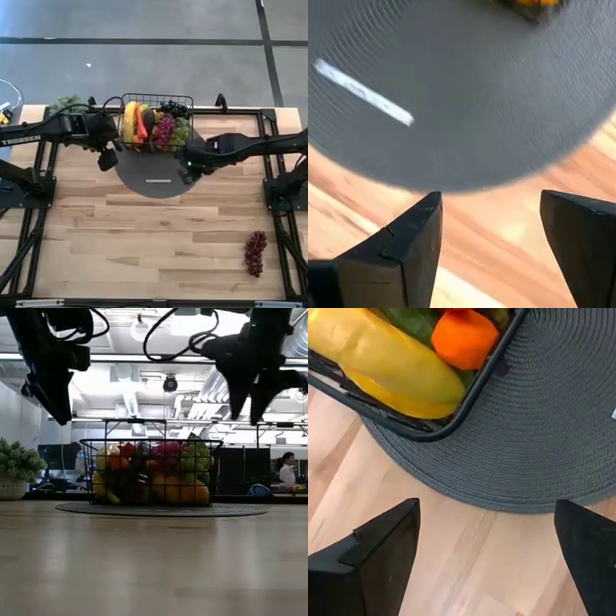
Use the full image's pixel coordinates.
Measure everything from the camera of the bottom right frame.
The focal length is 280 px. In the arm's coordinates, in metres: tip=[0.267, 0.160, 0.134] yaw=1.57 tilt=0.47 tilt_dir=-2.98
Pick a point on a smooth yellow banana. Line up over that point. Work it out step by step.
Smooth yellow banana: pixel (377, 355)
Going straight down, the gripper lands at: (493, 503)
Offset right in the picture: about -0.065 m
Offset up in the picture: about 0.087 m
Picture right, in the arm's axes = (cos(yaw), sin(yaw)) = (cos(1.57), sin(1.57)) = (0.001, 1.000)
Picture up, in the arm's axes = (-sin(yaw), cos(yaw)) = (-1.000, 0.001)
Move = offset right * picture right + offset up * picture up = -0.065 * (0.001, 1.000) + 0.087 * (-1.000, 0.001) = (-0.087, -0.065) m
Target = tip + move = (0.267, 0.160) + (-0.087, -0.065) = (0.180, 0.095) m
Distance to move = sqrt((-0.087)^2 + (-0.065)^2) = 0.109 m
Lined up before moving (within 0.02 m)? 0.109 >= 0.02, so no
